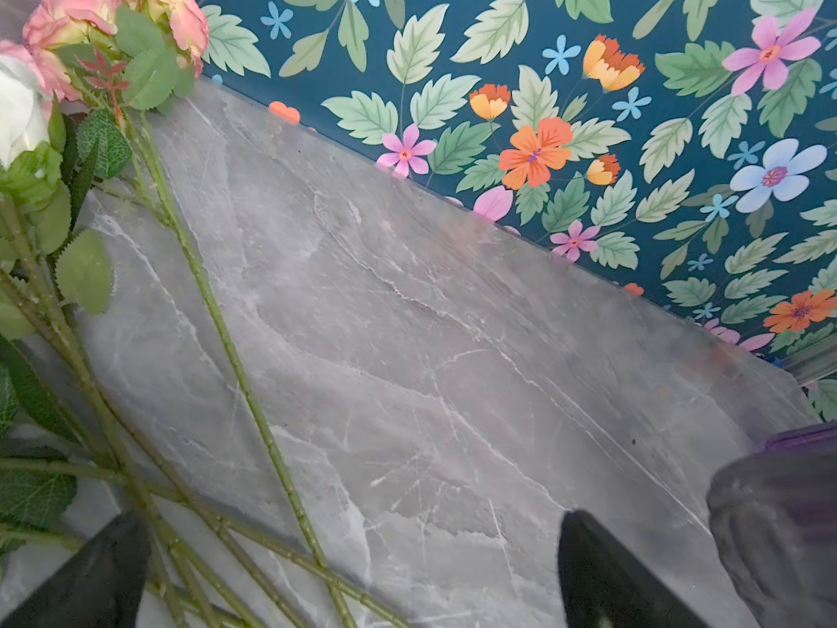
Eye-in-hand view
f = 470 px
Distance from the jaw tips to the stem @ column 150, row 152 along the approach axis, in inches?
About 9.3 inches.
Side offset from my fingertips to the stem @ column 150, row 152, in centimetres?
Probably 13.6 centimetres to the left.
